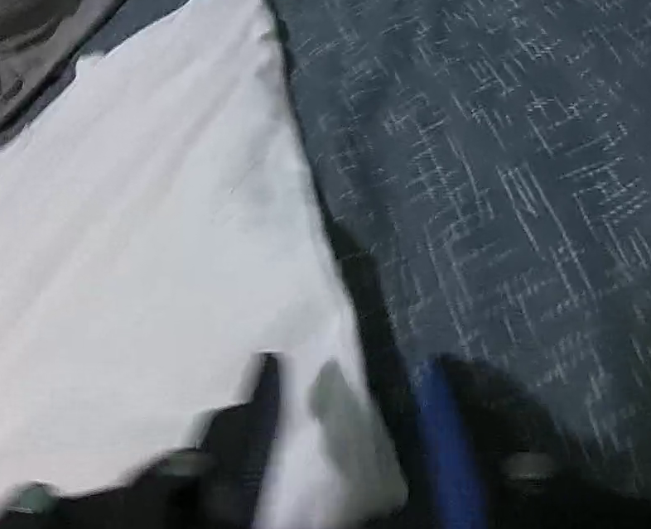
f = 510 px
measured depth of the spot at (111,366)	7 inches.
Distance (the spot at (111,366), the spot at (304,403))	4 inches.
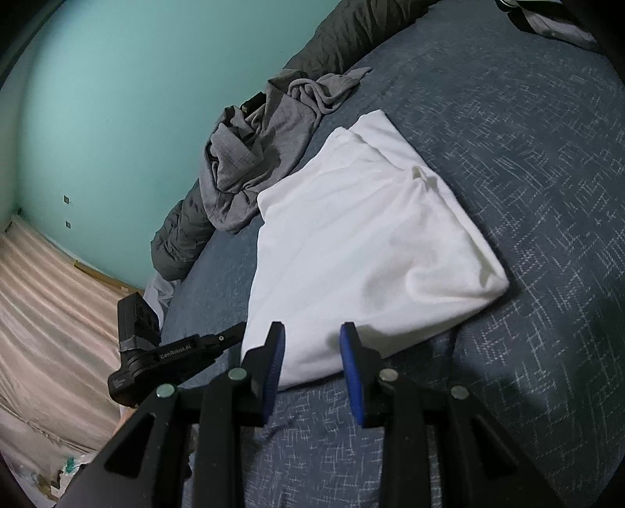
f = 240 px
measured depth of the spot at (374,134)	9 inches.
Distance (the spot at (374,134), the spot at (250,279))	11 inches.
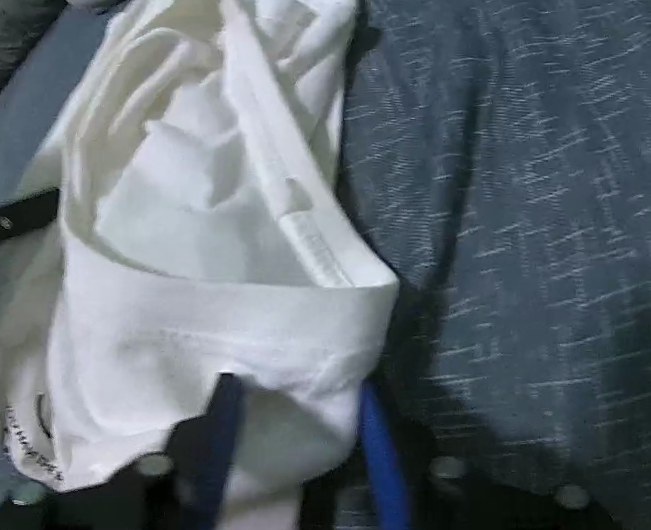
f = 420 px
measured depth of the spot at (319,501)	5 inches.
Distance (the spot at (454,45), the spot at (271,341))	6 inches.
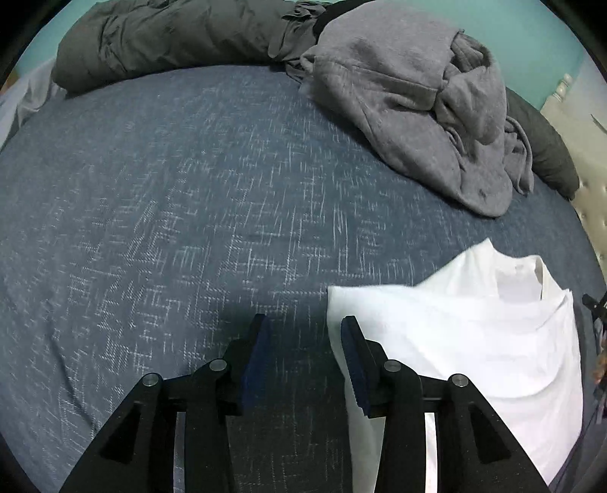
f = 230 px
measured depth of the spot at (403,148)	8 inches.
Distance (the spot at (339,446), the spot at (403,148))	10 inches.
